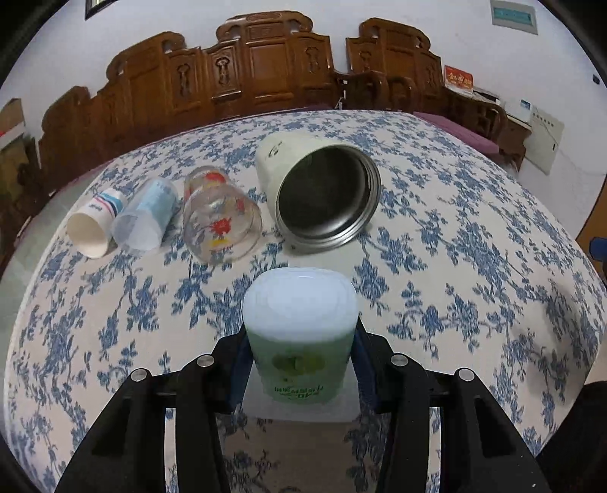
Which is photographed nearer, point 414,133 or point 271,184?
point 271,184

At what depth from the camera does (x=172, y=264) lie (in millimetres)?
198

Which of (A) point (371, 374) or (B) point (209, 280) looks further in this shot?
(B) point (209, 280)

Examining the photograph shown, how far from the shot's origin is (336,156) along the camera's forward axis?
179mm

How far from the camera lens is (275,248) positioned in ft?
0.677

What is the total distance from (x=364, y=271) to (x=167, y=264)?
18.2 cm

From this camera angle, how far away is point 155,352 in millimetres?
139

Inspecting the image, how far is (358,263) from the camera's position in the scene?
190 mm

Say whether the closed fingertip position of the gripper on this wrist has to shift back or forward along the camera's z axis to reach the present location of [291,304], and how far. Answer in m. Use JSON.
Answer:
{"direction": "back", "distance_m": 0.043}

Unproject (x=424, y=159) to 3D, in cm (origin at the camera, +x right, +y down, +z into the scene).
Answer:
(21.3, -17.3, 34.2)

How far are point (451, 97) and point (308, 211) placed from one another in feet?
5.344

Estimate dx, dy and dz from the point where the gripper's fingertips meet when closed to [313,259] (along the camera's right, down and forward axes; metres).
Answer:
(0.009, -0.034, 0.065)

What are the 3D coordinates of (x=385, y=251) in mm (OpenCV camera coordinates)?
(73, -6, 198)

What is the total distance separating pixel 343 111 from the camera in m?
0.578

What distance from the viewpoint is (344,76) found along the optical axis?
2.769 ft

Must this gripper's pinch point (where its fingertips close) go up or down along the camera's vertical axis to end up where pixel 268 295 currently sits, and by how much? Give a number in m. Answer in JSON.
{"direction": "up", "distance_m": 0.020}

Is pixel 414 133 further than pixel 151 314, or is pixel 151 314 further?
pixel 414 133

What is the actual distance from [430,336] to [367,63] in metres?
1.487

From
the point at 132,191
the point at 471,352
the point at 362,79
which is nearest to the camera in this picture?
the point at 471,352

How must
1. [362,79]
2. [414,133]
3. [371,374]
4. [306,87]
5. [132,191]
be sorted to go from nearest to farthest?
[371,374] → [132,191] → [414,133] → [362,79] → [306,87]

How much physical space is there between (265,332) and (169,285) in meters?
0.147

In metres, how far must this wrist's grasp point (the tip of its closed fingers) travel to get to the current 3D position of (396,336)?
0.068

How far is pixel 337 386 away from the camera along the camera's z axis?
0.346 ft

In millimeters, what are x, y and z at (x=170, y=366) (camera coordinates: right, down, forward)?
(-94, 77, 133)

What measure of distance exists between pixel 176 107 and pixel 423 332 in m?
1.406

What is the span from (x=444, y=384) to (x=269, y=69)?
1.381 m

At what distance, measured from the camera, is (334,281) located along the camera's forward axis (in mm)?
99
